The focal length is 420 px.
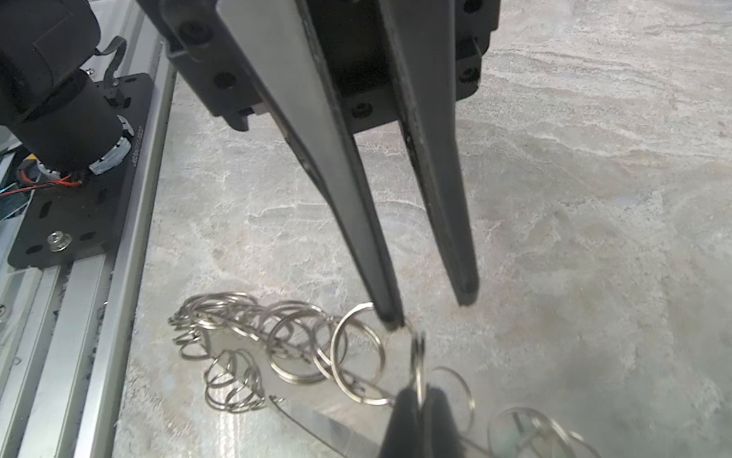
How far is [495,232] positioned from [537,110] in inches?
5.14

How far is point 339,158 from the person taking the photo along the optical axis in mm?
92

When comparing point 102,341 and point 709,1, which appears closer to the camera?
point 102,341

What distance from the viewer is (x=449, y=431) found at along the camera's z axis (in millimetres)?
83

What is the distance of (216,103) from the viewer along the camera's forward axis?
13.9 centimetres

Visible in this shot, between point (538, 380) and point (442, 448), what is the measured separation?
185 mm

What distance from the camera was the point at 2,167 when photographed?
40.8cm

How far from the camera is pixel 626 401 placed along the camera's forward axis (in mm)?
225

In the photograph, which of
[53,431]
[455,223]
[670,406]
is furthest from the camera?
[53,431]

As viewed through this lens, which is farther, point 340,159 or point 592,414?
point 592,414

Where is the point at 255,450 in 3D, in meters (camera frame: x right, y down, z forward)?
(-0.055, 0.106, 0.248)

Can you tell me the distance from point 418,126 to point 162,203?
1.026ft

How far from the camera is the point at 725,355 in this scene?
22.6cm

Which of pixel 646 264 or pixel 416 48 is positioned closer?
pixel 416 48

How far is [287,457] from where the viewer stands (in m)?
0.24

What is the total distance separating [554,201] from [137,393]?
28.8 cm

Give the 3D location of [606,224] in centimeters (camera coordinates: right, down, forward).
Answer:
(17.0, -0.3, 28.1)

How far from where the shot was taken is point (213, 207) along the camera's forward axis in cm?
34.6

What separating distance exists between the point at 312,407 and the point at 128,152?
260mm

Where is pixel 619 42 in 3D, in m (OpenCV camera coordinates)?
(0.261, -0.180, 0.387)

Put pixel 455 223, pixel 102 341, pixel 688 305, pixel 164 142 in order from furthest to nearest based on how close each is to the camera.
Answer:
pixel 164 142
pixel 102 341
pixel 688 305
pixel 455 223

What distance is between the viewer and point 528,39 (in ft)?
1.34

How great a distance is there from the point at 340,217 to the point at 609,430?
20.9 cm
